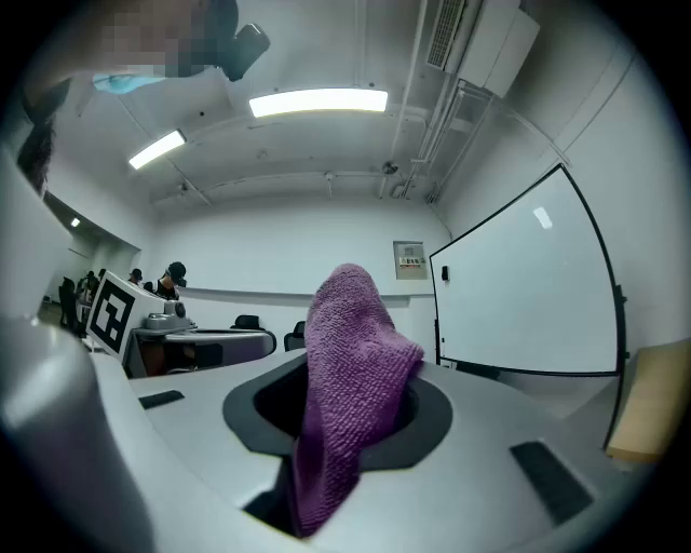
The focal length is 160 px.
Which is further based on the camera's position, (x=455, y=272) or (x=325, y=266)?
(x=325, y=266)

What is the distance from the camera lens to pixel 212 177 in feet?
6.926

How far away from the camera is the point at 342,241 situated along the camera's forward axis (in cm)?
219.0

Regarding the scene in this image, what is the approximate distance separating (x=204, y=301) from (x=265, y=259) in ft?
4.006

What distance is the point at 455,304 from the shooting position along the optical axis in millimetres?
1048

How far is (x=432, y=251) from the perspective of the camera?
6.966 ft

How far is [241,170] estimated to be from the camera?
6.888 ft

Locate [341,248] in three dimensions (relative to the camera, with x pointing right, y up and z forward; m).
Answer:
(0.020, 0.271, 2.159)

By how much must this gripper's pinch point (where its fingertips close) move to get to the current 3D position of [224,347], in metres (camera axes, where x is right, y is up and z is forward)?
(-0.088, -0.011, 0.003)

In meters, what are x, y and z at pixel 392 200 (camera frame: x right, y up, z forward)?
(0.828, 1.091, 2.397)

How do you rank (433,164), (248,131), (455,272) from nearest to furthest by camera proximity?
(455,272), (248,131), (433,164)

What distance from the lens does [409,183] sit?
6.938 ft

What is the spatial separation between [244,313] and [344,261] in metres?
1.549

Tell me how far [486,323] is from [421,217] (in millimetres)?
1935

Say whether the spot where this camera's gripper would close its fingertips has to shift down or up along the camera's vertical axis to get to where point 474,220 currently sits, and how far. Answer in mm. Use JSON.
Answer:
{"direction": "up", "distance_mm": 651}

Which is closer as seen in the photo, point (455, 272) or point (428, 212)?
point (455, 272)

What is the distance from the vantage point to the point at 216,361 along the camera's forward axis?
0.336 feet

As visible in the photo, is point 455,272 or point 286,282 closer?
point 455,272

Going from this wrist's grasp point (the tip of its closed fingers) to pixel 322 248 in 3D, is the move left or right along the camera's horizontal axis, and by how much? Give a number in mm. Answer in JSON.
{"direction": "left", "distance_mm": 234}

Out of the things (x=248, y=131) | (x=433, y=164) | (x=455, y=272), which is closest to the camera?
(x=455, y=272)

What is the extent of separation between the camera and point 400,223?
89.31 inches

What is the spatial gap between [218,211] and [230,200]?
288 mm

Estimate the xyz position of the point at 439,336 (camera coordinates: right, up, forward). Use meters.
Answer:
(0.822, -0.556, 1.161)

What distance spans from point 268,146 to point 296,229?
4.118 feet

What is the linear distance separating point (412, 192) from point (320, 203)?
148.0cm

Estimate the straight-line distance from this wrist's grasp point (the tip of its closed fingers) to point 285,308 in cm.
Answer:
209.8

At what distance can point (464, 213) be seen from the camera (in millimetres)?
1783
